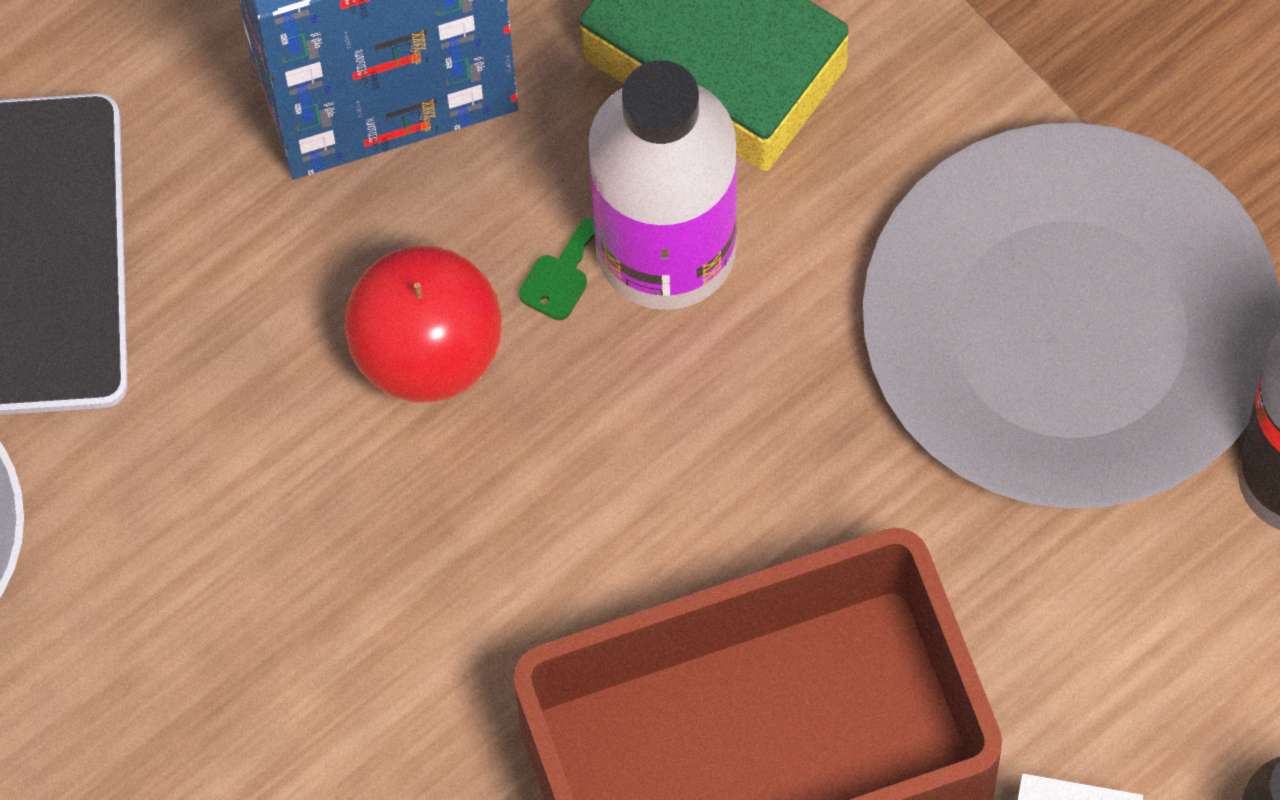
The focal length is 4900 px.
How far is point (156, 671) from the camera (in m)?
1.972
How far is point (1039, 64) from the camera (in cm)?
282.1
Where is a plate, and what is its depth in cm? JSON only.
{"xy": [1071, 315], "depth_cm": 201.8}
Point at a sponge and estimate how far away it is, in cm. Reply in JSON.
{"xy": [729, 57], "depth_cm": 202.7}
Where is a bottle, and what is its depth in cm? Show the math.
Location: (664, 188)
Endpoints: (591, 186), (735, 183)
Size in the image = sqrt((735 - 591)^2 + (186 - 183)^2) = 144 px
Actual size ≈ 5.7 cm
Distance from the camera = focal length * actual size / size in the image = 4900 * 5.7 / 144 = 194.0 cm
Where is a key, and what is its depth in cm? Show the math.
Location: (559, 277)
Endpoints: (538, 311), (593, 219)
Size in the image = sqrt((593 - 538)^2 + (311 - 219)^2) = 107 px
Actual size ≈ 4.7 cm
Distance from the camera = focal length * actual size / size in the image = 4900 * 4.7 / 107 = 215.2 cm
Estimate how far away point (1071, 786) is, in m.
1.897
